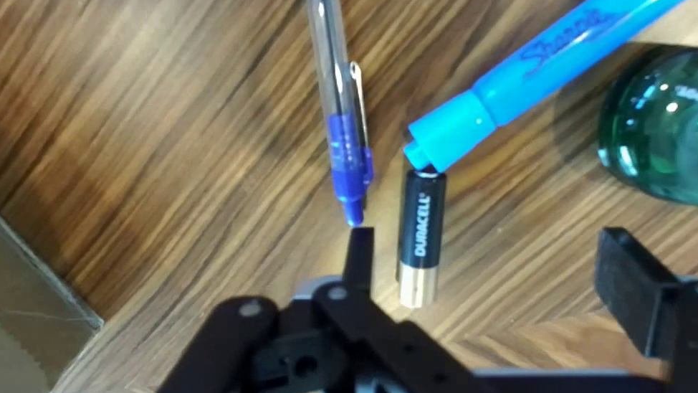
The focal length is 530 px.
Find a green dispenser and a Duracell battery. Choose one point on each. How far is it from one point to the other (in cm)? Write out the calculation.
Green dispenser: pixel (681, 128), depth ≈ 16.8 cm
Duracell battery: pixel (421, 231), depth ≈ 18.2 cm
Offset across the image ≈ 8.9 cm
Depth offset = 18.2 - 16.8 = 1.4 cm
Distance = √(offset across the image² + depth offset²) = √(8.9² + 1.4²) = 9.0 cm
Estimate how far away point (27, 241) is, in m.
0.19
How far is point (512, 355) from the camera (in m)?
0.22
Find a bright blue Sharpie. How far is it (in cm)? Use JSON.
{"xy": [567, 55], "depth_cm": 16.0}
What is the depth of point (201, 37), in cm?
16.9
